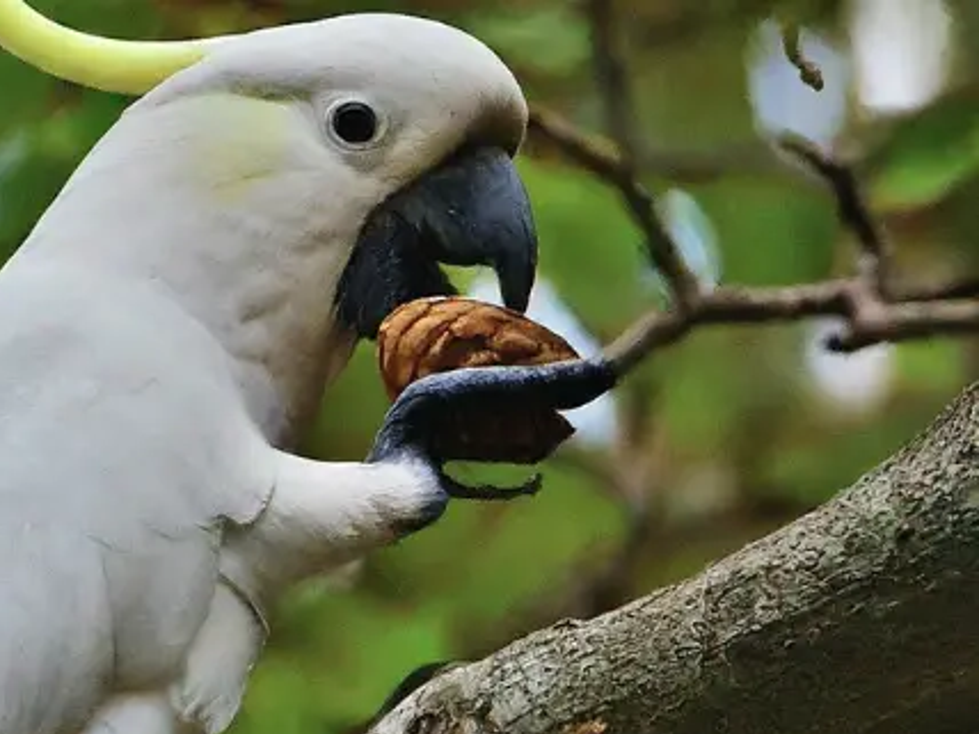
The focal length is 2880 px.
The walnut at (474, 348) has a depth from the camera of 58.0 centimetres.
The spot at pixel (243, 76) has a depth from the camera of 61.7 centimetres.
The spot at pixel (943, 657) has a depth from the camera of 48.8 centimetres.
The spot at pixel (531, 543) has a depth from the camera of 79.0 centimetres.
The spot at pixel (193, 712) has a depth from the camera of 56.5 centimetres.
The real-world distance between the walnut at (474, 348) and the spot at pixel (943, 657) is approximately 12.8 centimetres.
